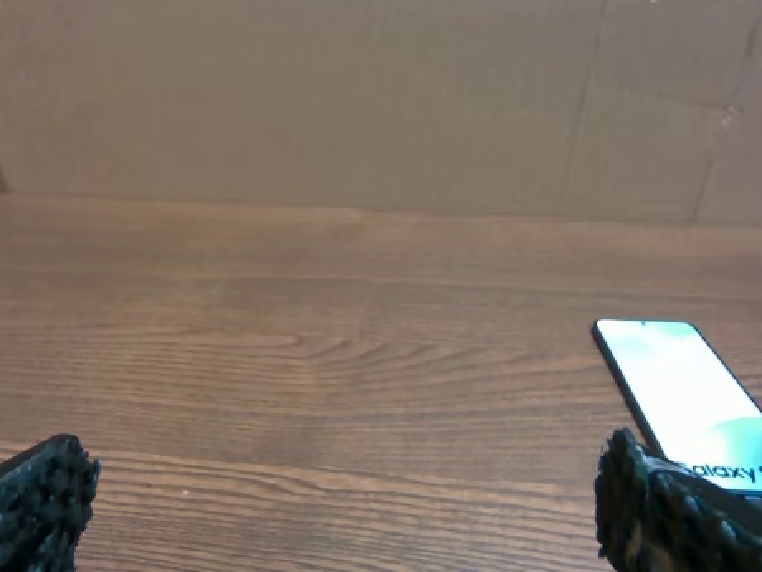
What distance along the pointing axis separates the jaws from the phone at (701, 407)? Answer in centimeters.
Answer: 19.3 centimeters
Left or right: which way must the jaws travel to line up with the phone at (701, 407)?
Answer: Right
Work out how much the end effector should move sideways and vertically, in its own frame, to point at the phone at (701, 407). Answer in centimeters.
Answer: Right: 21.9 centimeters, down: 14.9 centimeters
